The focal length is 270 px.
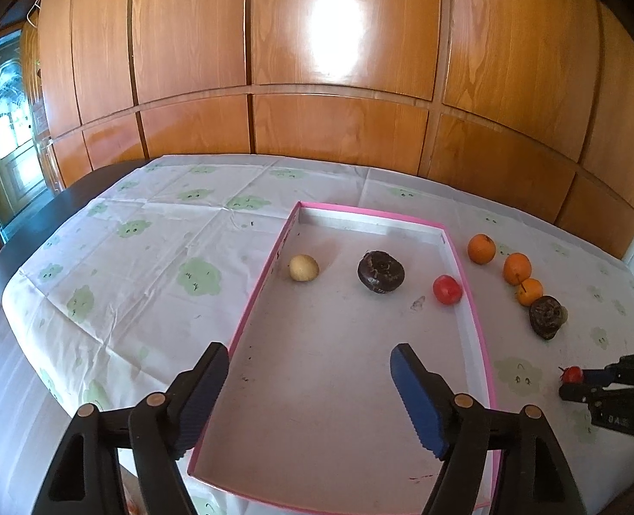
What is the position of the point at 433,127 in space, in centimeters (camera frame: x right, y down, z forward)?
(23.8, -26.8, 45.5)

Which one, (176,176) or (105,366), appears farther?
(176,176)

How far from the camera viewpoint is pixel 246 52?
429mm

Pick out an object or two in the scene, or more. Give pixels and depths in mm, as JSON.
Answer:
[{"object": "dark fruit", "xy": [381, 271], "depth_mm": 239}, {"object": "yellow fruit", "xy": [304, 268], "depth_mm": 247}]

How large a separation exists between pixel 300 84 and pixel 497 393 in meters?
0.593

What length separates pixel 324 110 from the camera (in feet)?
1.599

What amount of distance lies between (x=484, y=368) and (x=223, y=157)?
61.2cm

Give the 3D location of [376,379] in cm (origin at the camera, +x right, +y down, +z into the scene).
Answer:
(4.6, 9.3, 18.3)

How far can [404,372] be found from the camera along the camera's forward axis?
0.315 feet

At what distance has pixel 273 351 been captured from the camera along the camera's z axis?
0.647 feet

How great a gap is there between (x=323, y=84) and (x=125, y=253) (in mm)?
469

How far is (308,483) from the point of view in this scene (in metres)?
0.121

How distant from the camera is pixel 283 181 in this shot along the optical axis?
1.442 ft

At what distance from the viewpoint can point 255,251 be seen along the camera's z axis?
11.75 inches

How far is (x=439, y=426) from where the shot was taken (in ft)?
0.199

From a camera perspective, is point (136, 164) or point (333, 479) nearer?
point (333, 479)

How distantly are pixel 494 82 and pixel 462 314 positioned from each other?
18.29 inches

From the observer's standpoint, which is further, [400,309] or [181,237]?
[181,237]
